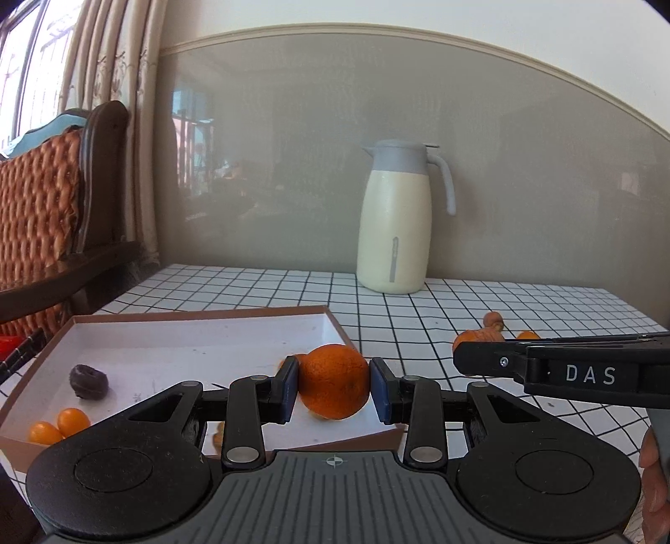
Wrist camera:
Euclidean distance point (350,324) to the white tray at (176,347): 23.5 cm.
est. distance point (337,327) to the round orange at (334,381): 20.7 cm.
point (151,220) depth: 64.4 cm.
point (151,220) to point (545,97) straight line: 100.2 cm.
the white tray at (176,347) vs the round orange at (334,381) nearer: The round orange.
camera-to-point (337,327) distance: 33.9 cm.
